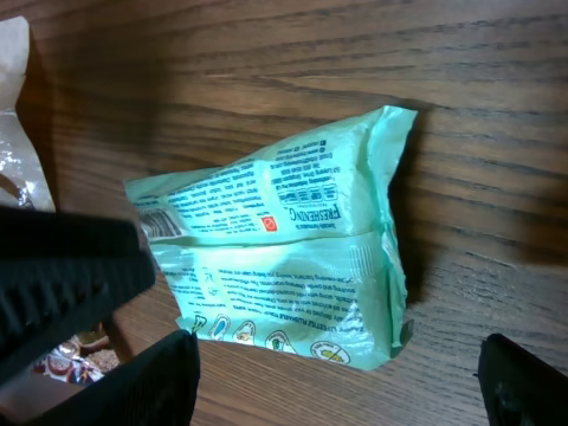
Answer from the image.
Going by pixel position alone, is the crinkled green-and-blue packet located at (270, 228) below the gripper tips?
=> No.
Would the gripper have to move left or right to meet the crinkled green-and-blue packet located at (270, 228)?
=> That's left.
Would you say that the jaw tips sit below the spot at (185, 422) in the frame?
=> No.
